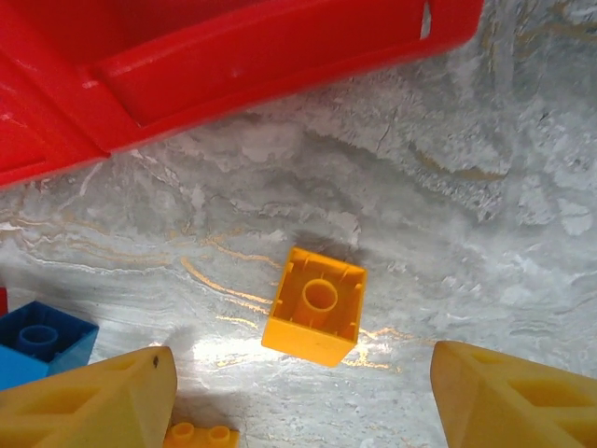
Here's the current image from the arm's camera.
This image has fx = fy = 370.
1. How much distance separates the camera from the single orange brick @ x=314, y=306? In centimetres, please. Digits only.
13.6
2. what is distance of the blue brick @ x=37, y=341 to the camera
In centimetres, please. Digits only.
14.9
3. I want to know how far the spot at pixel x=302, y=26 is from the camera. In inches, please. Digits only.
3.8
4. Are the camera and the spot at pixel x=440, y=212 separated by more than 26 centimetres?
no
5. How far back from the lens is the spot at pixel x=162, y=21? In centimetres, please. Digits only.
13.5
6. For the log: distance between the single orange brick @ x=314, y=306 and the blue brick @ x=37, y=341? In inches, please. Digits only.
4.6
